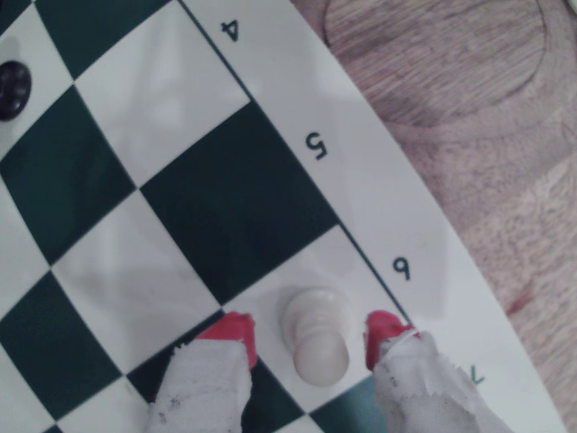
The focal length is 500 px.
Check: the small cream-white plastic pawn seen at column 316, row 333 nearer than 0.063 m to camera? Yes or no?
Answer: no
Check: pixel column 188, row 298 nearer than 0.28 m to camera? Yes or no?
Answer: yes
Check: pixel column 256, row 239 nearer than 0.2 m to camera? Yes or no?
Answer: yes
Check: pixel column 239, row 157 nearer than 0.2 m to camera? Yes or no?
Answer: yes
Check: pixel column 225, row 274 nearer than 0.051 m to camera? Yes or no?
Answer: no
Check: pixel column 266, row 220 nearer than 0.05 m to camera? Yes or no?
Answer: no
